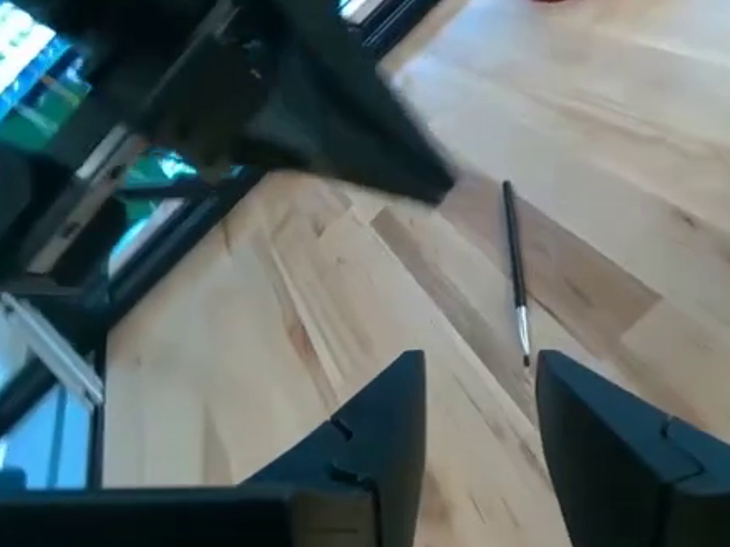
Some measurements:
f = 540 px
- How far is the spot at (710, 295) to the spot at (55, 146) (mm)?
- 250 mm
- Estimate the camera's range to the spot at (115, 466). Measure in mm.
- 479 mm
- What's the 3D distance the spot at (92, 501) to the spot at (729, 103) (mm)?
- 338 mm
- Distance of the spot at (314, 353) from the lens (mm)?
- 389 mm
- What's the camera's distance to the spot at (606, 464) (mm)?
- 69 mm
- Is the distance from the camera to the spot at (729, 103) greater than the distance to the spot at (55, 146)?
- Yes
